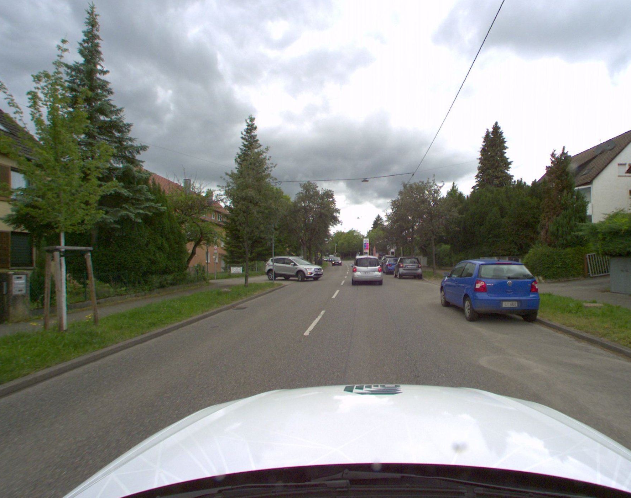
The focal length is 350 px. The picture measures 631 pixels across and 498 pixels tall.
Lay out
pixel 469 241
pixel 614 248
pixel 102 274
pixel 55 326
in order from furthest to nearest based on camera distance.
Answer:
pixel 469 241 → pixel 102 274 → pixel 614 248 → pixel 55 326

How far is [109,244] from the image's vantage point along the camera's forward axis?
48.7 feet

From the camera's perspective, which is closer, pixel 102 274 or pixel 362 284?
pixel 102 274

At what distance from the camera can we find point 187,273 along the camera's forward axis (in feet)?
69.5

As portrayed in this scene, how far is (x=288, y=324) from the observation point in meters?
8.02

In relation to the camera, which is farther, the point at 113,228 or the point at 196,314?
the point at 113,228

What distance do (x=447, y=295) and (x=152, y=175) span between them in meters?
12.6

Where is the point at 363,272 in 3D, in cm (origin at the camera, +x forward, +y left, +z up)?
(1741, -256, -117)

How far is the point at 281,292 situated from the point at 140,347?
9.52 metres

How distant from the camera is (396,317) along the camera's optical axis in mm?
8264

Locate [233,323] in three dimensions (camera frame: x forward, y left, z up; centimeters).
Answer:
(874, 190, -178)

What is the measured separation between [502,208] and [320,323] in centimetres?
1885

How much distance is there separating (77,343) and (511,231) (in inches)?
862

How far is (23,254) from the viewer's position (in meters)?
18.1

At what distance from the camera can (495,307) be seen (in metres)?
7.20

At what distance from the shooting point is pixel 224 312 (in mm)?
10967

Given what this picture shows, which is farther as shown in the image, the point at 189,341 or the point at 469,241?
the point at 469,241

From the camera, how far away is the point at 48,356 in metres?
5.99

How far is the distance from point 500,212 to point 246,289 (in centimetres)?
1680

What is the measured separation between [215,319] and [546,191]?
1665 cm

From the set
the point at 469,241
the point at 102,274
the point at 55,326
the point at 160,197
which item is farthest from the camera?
the point at 469,241

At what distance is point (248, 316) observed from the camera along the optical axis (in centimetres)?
978

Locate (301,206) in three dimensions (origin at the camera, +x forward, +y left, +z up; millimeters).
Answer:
(42060, 1337, 5062)
